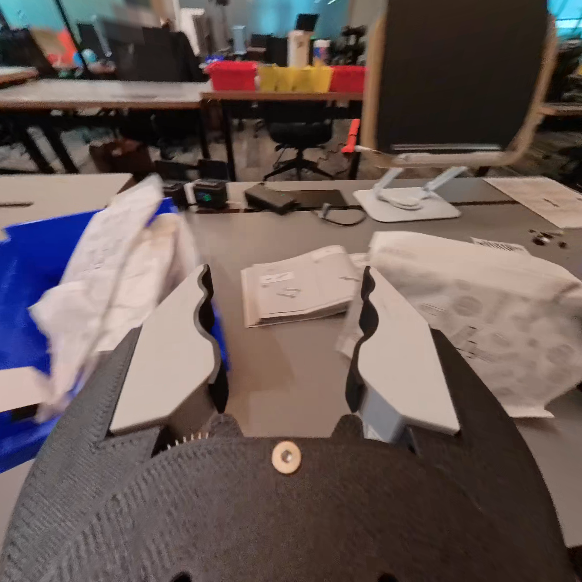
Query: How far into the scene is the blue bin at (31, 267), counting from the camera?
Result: Maybe 338 mm.
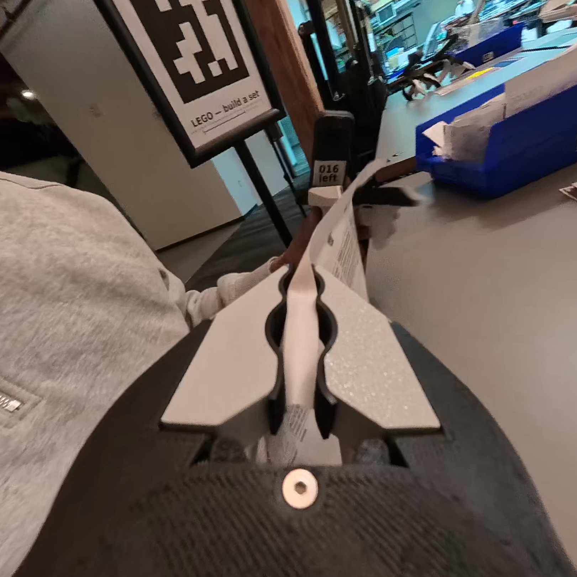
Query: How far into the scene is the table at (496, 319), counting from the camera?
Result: Maybe 244 mm.
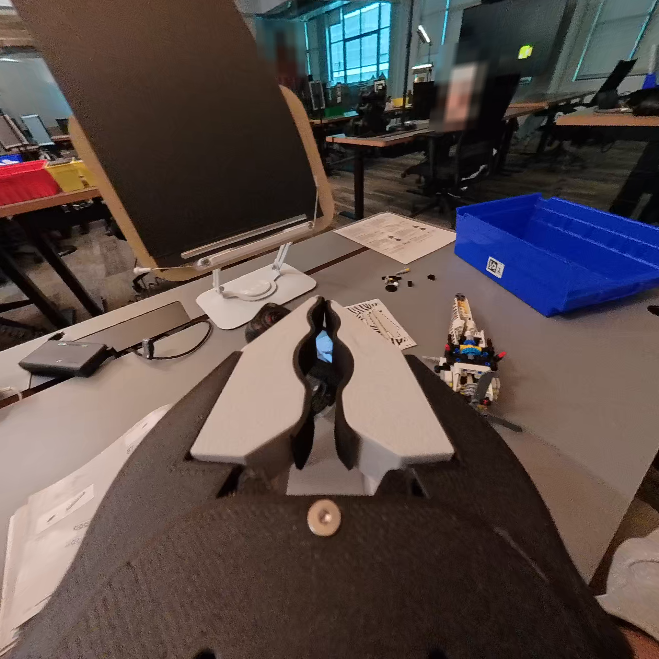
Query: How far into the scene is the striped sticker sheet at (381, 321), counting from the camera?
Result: Maybe 493 mm.
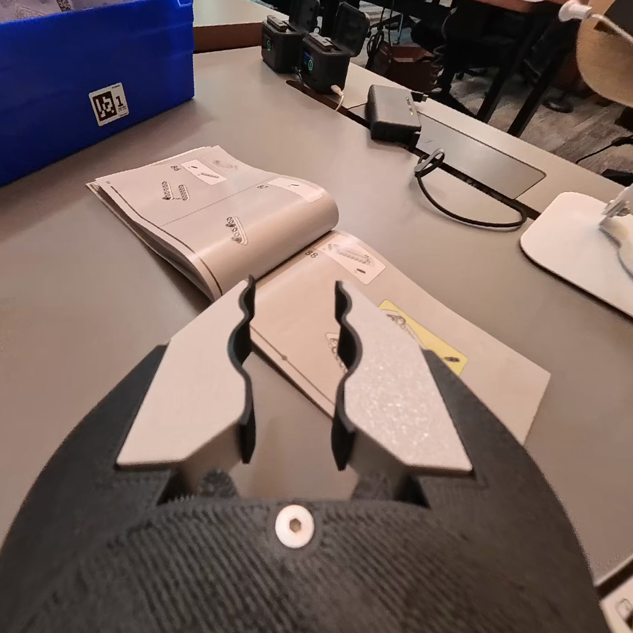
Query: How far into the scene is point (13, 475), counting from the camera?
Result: Maybe 141 mm.
